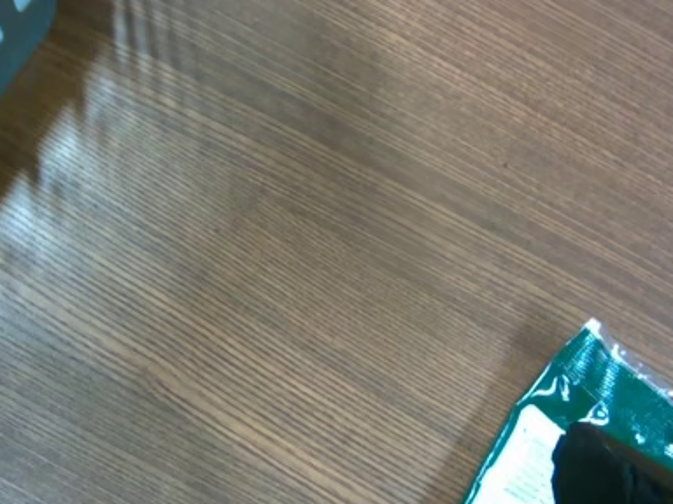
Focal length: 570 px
- What's the 3D distance the spot at pixel 549,380 to the spot at pixel 307,231?
(a) 6.6 centimeters
(b) 12.4 centimeters
(c) 23.3 centimeters
- b
- What's the depth to the spot at pixel 456,440?
(a) 15.8 centimeters
(b) 25.7 centimeters
- b
- Please report the distance between the lens and the spot at pixel 633,287.
(a) 42.2 centimeters
(b) 29.0 centimeters
- b
- Report the depth value at the spot at pixel 307,231.
(a) 25.8 centimeters
(b) 55.0 centimeters
(c) 37.7 centimeters
- a
